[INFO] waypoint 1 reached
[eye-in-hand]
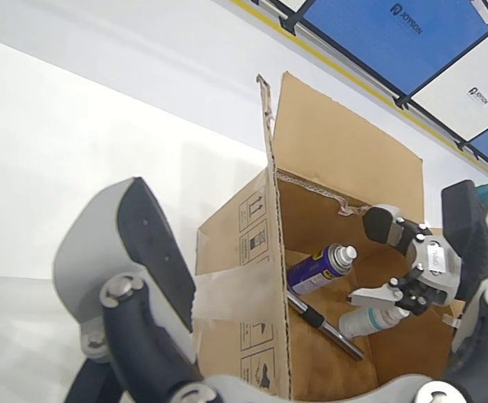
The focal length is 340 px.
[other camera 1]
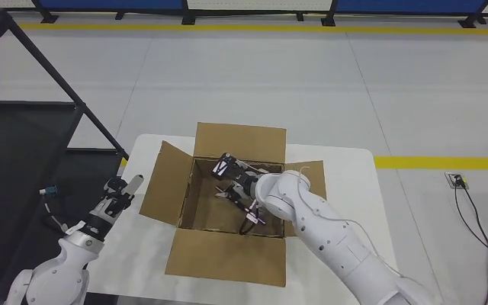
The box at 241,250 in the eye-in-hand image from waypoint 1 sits 0.353 metres from the camera.
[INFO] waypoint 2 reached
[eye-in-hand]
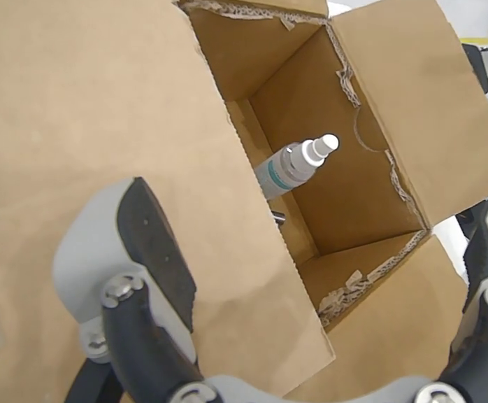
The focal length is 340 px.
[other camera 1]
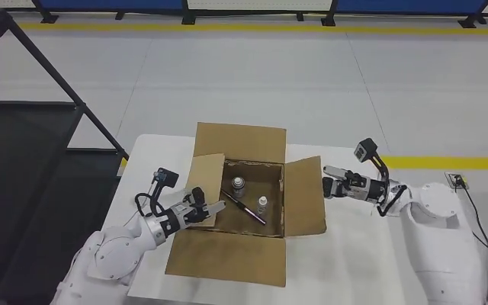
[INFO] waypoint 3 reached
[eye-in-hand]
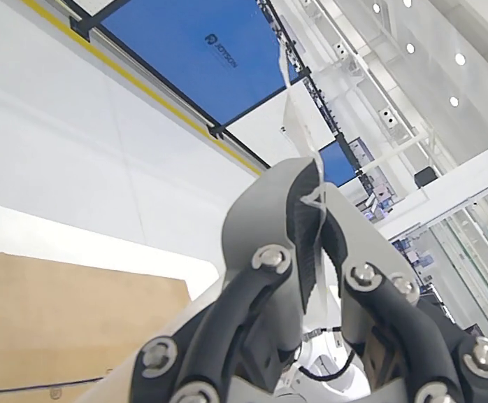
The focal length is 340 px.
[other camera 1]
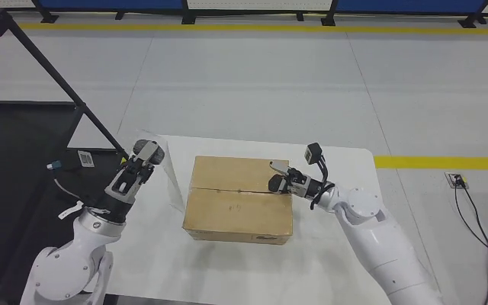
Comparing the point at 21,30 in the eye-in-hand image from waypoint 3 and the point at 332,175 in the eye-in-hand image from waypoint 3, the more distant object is the point at 332,175 in the eye-in-hand image from waypoint 3.
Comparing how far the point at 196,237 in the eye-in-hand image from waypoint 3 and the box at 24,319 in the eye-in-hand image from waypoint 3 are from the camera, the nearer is the box at 24,319 in the eye-in-hand image from waypoint 3.
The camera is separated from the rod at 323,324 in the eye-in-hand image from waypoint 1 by 0.468 metres.
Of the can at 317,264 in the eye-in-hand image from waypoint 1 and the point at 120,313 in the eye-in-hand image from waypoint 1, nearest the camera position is the point at 120,313 in the eye-in-hand image from waypoint 1.
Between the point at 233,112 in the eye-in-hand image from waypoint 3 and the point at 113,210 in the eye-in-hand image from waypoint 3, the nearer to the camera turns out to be the point at 113,210 in the eye-in-hand image from waypoint 3.
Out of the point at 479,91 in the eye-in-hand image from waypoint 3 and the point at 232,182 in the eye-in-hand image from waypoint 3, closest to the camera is the point at 232,182 in the eye-in-hand image from waypoint 3.
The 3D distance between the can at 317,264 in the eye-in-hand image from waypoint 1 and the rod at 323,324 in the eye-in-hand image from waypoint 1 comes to 0.101 metres.
